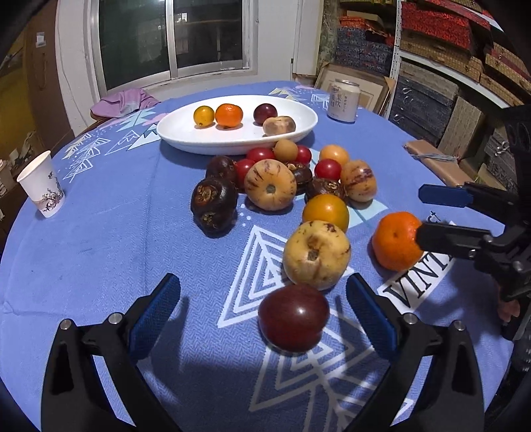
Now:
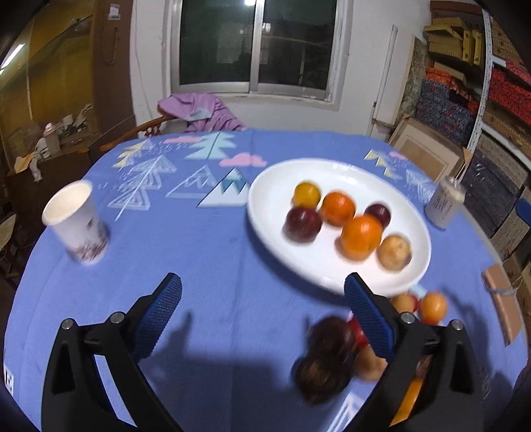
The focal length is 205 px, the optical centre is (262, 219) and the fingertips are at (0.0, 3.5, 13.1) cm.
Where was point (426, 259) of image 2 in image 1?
[309, 122]
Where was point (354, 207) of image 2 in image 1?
[241, 110]
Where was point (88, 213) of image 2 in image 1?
[48, 167]
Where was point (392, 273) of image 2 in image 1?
[276, 135]
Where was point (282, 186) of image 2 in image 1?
[184, 116]
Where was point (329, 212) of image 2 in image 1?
[222, 117]
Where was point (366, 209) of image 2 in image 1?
[254, 110]
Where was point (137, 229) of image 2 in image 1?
[85, 179]
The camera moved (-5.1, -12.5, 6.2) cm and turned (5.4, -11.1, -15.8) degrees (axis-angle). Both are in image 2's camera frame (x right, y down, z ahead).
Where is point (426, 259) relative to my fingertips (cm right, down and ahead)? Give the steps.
In image 1: (309, 122)
Lens distortion: too large to triangulate
Estimated depth ≈ 18.3 cm
Right of the camera ≈ 19.7 cm
Down from the camera ≈ 4.8 cm
Offset = (right, down, depth) − fingertips = (19.7, 4.8, 18.3) − (0.0, 3.5, 13.1) = (19.7, 1.3, 5.2) cm
Between the fingers? no
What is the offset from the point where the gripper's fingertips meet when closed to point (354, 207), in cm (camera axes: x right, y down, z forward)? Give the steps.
In image 1: (241, 110)
Lens distortion: too large to triangulate
Estimated depth ≈ 23.9 cm
Right of the camera ≈ 11.6 cm
Down from the camera ≈ -1.5 cm
Offset = (right, down, depth) − fingertips = (11.6, -1.5, 23.9) − (0.0, 3.5, 13.1) = (11.6, -5.0, 10.8) cm
Between the fingers? no
